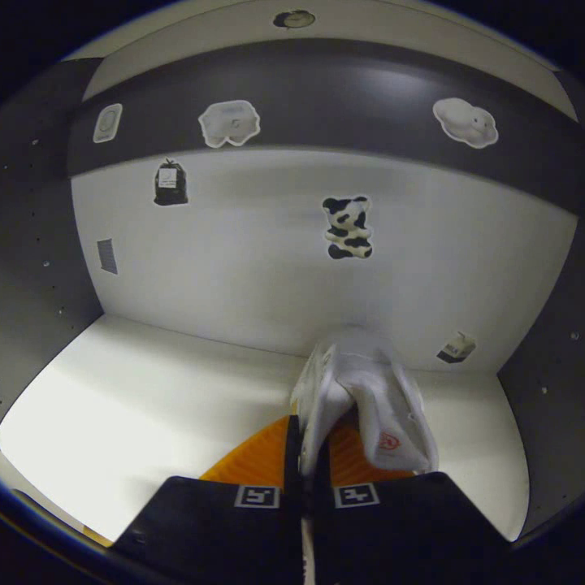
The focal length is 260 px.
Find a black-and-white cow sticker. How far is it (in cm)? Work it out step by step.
Location: (346, 234)
Edge pixels: (329, 228), (368, 226)
Size in the image = sqrt((368 - 329)^2 + (228 - 226)^2) = 39 px
Physical size: about 2.6 cm
Distance from the camera = focal length * physical size / size in the image = 260 * 2.6 / 39 = 17.3 cm
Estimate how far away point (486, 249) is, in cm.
15.2
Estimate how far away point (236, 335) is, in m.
0.244
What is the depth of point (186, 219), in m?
0.182
